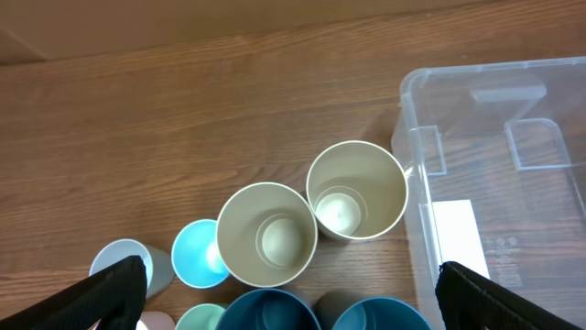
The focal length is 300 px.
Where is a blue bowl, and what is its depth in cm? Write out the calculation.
Pixel: (200, 269)
Edge pixels: (189, 224), (205, 288)
Span in pixels = sqrt((205 - 189)^2 + (288 - 224)^2) = 66 px
Real span ≈ 7.6 cm
Depth = focal length * real span / span in pixels = 300 * 7.6 / 66 = 34.5 cm
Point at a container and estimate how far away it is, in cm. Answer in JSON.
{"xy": [489, 141], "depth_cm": 44.2}
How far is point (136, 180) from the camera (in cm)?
46.5
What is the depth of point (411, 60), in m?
0.496
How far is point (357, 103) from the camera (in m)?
0.479
